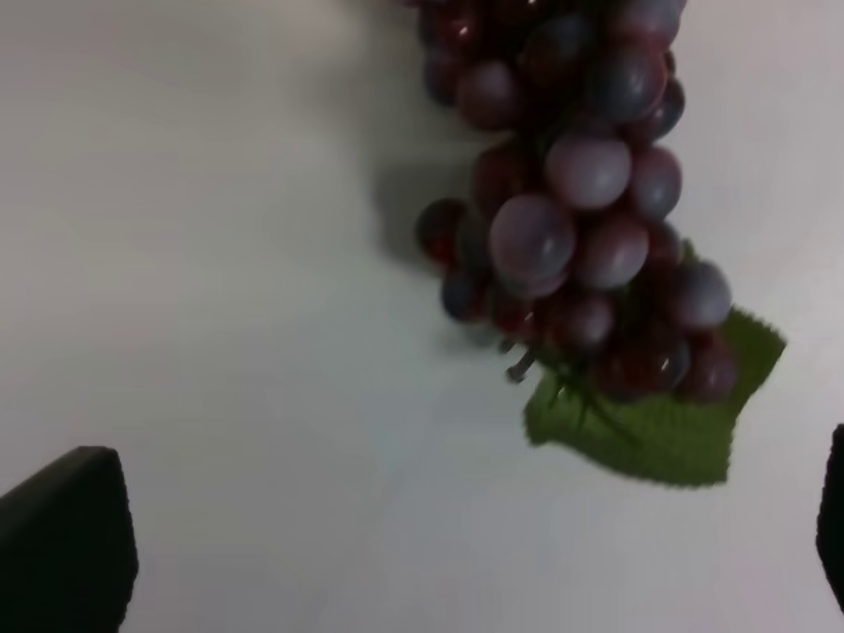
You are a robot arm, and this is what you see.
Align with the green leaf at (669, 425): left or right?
right
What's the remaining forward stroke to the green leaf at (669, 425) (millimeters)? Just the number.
91
